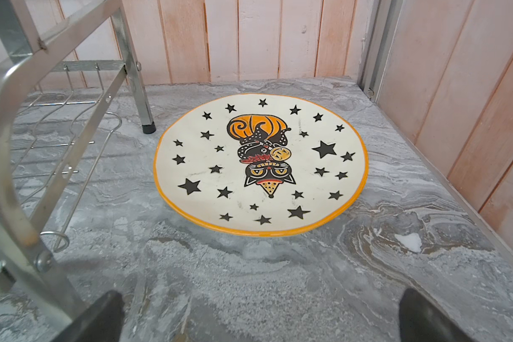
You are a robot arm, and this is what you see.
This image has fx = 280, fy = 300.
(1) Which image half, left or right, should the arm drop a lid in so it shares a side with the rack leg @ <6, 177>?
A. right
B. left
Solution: B
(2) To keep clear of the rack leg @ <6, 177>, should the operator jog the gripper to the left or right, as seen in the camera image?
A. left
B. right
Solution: B
